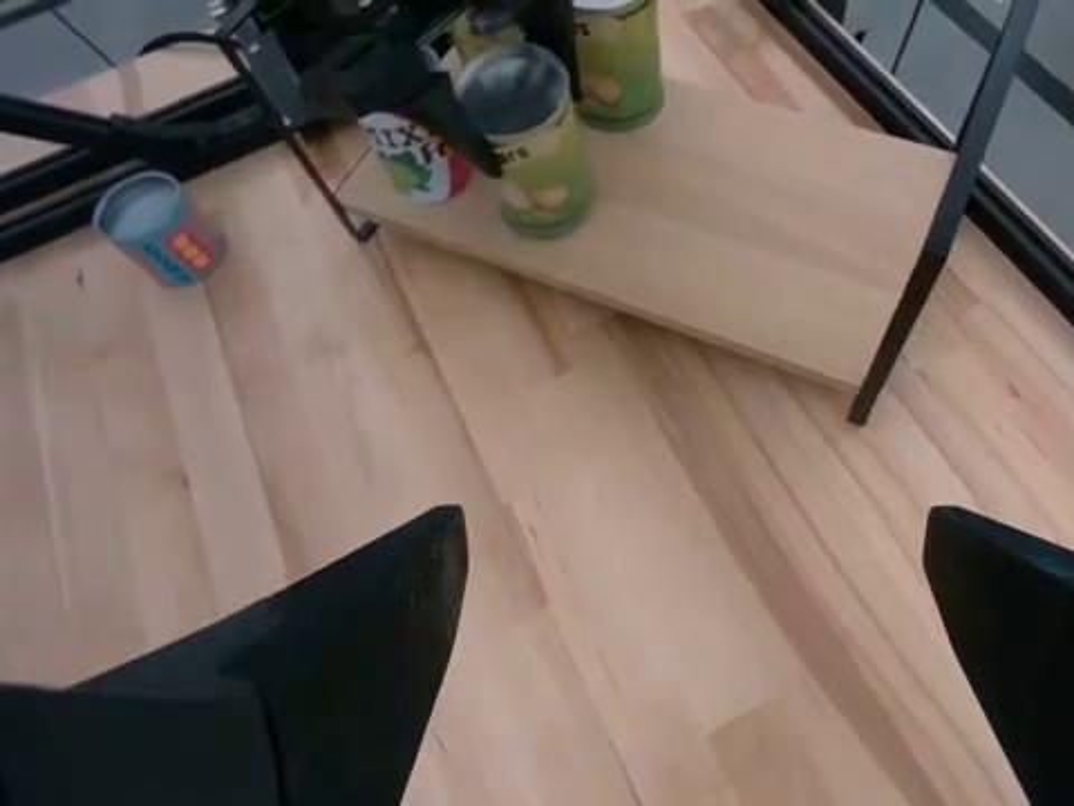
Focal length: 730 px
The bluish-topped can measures 0.058 meters across.
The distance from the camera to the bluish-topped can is 0.527 meters.
